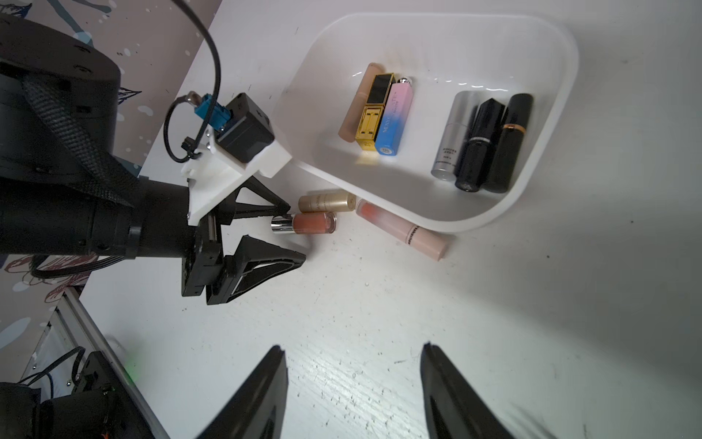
how much do we translate the arm in the plane normal to the approach direction to target the lipstick near <479, 148>
Answer in a sentence.
Answer:
108 mm right and 42 mm up should do it.
How far ahead of the fingertips, in the direction they point, is the lipstick near <479, 148>? Tell me briefly.
Answer:
Around 153 mm to go.
